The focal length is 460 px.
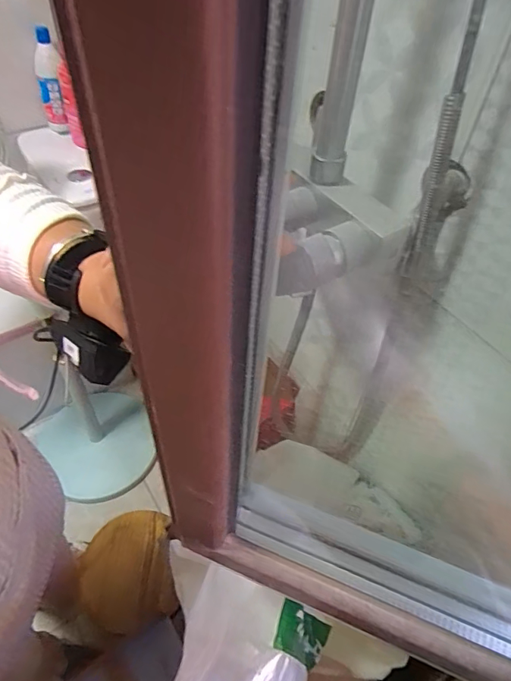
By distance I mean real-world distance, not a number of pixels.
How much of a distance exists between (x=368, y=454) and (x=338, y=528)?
0.33m

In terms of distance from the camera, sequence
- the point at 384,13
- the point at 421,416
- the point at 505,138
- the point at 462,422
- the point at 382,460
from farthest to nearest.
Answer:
the point at 382,460
the point at 421,416
the point at 462,422
the point at 384,13
the point at 505,138

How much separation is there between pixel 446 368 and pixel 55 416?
1.30 metres

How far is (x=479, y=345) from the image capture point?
436 mm

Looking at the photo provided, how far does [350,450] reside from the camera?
2.258ft

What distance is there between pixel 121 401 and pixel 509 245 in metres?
1.42

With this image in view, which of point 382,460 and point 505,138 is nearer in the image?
point 505,138

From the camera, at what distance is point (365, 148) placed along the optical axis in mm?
466

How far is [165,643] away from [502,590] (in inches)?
27.88

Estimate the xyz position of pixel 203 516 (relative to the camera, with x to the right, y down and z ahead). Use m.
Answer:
(-0.035, 0.119, 0.312)

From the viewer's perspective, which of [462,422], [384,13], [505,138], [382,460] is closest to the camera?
[505,138]

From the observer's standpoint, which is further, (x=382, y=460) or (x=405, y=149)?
(x=382, y=460)

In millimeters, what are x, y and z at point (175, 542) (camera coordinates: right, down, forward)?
(-117, 295, 674)

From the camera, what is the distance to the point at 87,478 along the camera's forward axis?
1.40 metres

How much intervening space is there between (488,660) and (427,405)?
10.35 inches

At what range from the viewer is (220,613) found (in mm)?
489

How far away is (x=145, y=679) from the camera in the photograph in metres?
0.79

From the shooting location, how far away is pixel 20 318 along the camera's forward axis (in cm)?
96.5

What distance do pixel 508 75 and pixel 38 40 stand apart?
4.186 ft

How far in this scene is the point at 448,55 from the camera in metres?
0.35

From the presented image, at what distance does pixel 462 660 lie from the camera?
31.7 centimetres

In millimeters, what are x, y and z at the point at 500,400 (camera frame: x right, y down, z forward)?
(234, 57, 440)

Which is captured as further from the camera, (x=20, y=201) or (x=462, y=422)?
(x=462, y=422)
